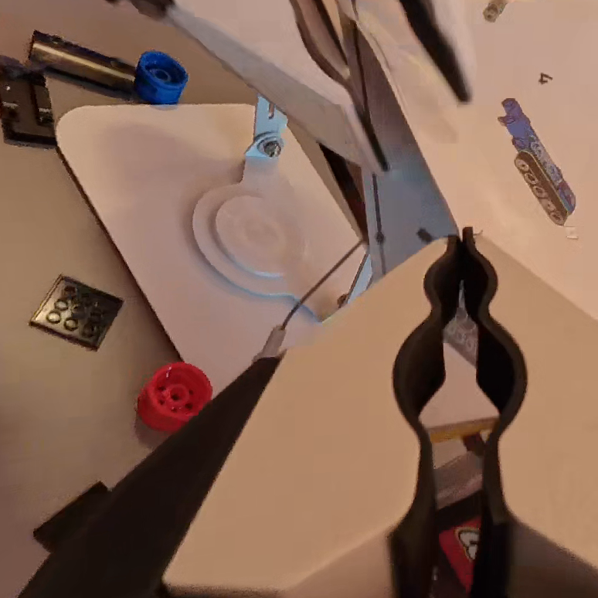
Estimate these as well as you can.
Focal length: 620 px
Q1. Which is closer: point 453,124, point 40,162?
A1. Point 453,124 and point 40,162 differ in depth, and the closer of them is point 453,124.

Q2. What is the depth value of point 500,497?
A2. Relative to the camera, point 500,497 sits at a depth of 69 mm.

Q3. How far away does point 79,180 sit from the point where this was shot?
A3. The camera sees point 79,180 at a depth of 400 mm.

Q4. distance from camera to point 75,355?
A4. Measured from the camera, point 75,355 is 350 mm away.

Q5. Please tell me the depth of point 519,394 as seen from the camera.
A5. From the look of it, point 519,394 is 84 mm from the camera.

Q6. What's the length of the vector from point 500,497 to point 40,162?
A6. Straight-line distance, point 500,497 to point 40,162: 379 mm.

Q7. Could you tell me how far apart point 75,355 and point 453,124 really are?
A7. The 3D distance between point 75,355 and point 453,124 comes to 234 mm.

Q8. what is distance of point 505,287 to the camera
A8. The estimated depth of point 505,287 from the camera is 106 mm.

